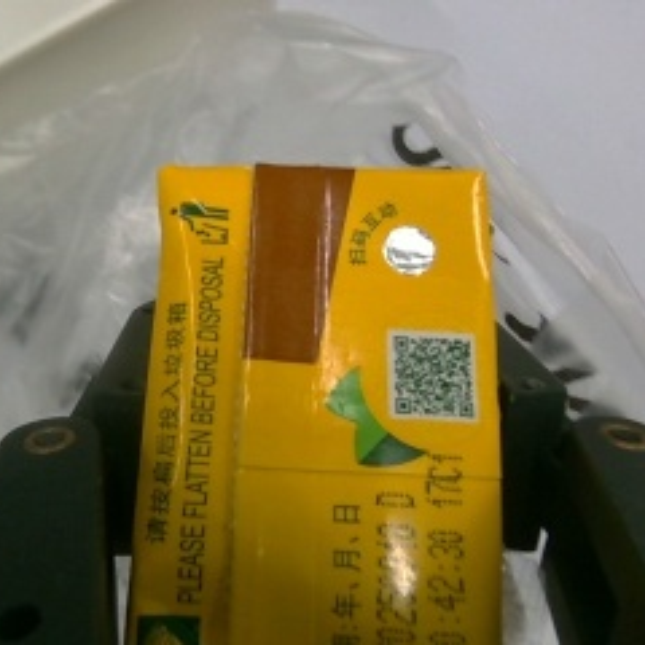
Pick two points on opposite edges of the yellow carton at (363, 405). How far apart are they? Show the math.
Actual span ≈ 4.4 cm
Edge pixels: (149, 405), (495, 405)
Span in the image = 495 − 149 = 346 px
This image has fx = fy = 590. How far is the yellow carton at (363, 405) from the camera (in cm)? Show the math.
Depth = focal length × actual span ÷ span in the image = 590 × 4.4 ÷ 346 = 7.5 cm
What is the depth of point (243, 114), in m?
0.21
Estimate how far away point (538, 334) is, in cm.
21.7
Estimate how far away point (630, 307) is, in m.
0.23
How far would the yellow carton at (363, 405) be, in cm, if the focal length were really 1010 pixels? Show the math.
Depth = focal length × actual span ÷ span in the image = 1010 × 4.4 ÷ 346 = 12.8 cm
